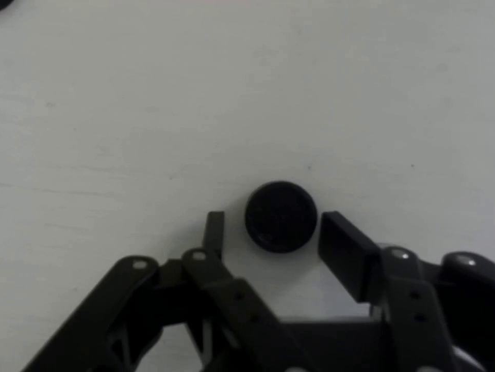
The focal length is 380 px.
Q: Estimate the black game disc @ (281, 217)'s real width, not how big it looks in the image. Tell me briefly.
A: 1.2 inches
Q: I'm wondering how far the white counter @ (81, 129) is from the black game disc @ (281, 217). Tell me briefly.
A: Close to 3.8 inches.
Q: Along the viewing direction, how far away is the white counter @ (81, 129)? Tell me briefly.
A: Somewhere near 6.6 inches.
Q: Estimate the distance between the camera and the black game disc @ (281, 217). Tell me briefly.
A: It's 6.5 inches away.
